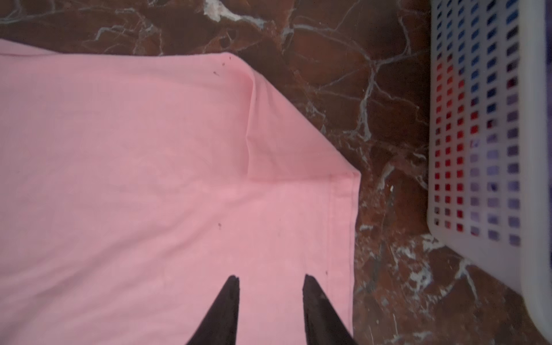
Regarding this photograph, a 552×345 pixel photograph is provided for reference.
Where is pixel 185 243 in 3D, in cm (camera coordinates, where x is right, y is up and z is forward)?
(-7.9, -6.2, 18.6)

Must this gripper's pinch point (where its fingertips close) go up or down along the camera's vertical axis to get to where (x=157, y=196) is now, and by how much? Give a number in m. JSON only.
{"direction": "up", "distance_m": 0.030}

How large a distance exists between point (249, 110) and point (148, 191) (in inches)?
4.82

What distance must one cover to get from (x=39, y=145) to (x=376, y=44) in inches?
13.83

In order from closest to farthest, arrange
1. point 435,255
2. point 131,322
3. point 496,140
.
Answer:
point 496,140
point 131,322
point 435,255

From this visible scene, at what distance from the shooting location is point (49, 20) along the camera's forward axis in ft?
0.608

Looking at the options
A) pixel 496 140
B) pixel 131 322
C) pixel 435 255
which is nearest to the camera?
pixel 496 140

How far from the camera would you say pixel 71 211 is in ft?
0.583

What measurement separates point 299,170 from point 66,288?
9.29 inches

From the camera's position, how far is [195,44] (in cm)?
19.7

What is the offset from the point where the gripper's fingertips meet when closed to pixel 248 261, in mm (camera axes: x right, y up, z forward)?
(-19, -30, 96)

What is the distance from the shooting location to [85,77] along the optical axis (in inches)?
7.31

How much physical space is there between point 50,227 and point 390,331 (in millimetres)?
342

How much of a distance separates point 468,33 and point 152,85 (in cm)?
28.5

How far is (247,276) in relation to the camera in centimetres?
19.0

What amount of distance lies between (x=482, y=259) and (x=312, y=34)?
9.37 inches

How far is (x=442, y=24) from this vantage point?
0.197 metres

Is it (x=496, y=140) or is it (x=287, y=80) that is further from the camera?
(x=287, y=80)

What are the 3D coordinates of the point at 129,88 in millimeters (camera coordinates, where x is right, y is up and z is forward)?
(-136, 78, 189)

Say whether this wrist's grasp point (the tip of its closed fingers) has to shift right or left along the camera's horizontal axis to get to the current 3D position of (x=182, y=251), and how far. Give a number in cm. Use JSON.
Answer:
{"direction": "left", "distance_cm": 8.1}

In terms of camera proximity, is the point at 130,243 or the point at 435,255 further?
the point at 435,255

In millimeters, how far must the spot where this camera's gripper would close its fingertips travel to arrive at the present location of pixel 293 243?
106

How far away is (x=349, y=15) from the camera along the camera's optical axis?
21.6 centimetres

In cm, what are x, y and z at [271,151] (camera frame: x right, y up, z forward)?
(0.3, 2.2, 19.9)

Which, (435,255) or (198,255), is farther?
(435,255)

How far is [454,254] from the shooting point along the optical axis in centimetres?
21.2

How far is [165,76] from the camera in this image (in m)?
0.193
